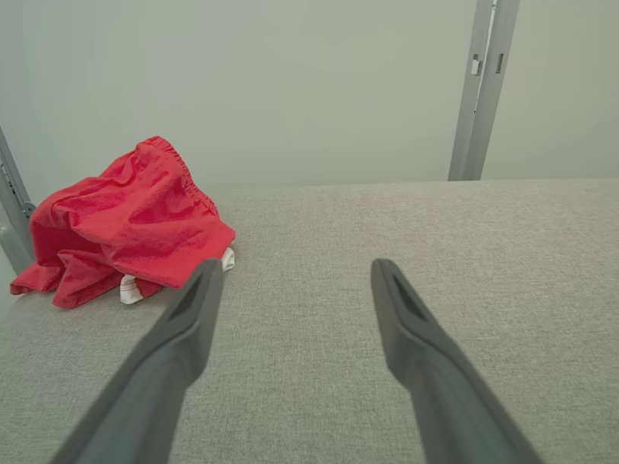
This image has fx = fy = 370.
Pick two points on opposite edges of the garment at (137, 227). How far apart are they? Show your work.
Physical size ≈ 19.8 cm
Edge pixels: (28, 291), (201, 191)
Size in the image = √((201 - 28)² + (291 - 191)²) = 200 px
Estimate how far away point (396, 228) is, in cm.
38.4
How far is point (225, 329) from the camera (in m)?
0.280
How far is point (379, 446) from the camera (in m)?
0.204
